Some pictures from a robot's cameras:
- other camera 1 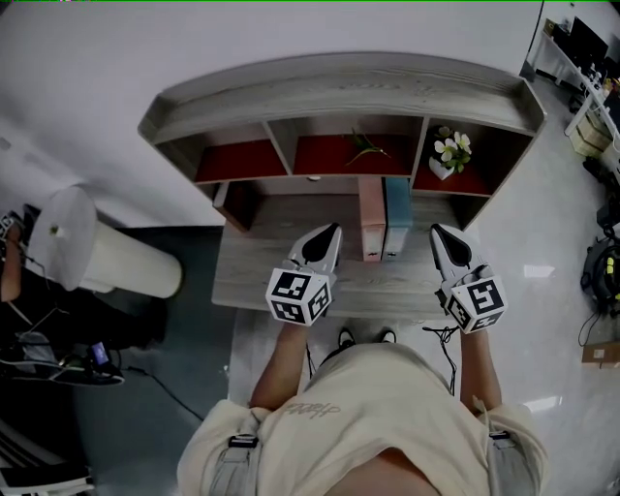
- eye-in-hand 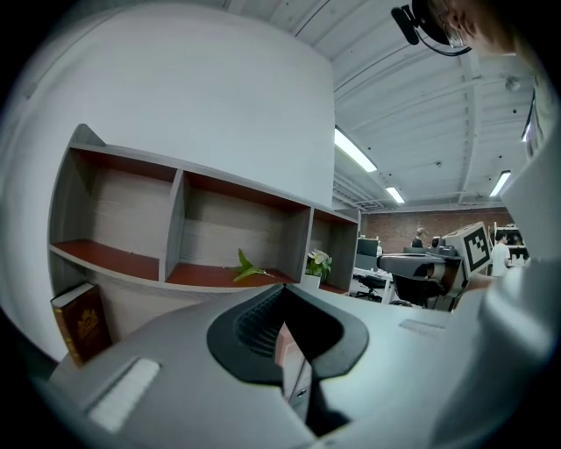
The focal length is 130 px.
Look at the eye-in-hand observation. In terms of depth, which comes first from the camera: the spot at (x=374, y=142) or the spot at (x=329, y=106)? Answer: The spot at (x=329, y=106), it seems.
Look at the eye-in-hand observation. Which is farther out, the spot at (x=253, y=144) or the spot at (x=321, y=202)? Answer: Farther: the spot at (x=321, y=202)
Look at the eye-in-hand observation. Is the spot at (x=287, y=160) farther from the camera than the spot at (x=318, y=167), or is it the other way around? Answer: Farther: the spot at (x=318, y=167)
